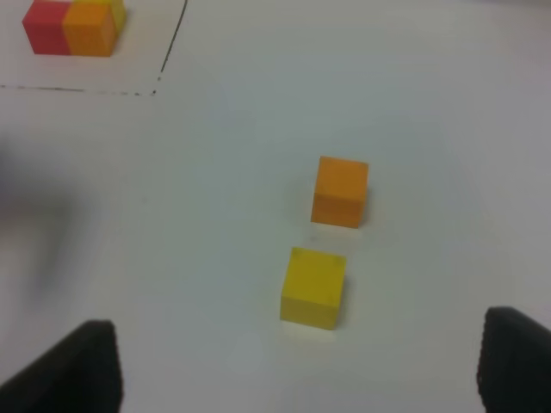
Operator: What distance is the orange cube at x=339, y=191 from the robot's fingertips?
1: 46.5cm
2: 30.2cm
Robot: 2
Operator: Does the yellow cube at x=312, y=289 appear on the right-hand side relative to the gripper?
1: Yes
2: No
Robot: 1
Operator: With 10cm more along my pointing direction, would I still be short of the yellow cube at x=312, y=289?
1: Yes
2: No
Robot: 1
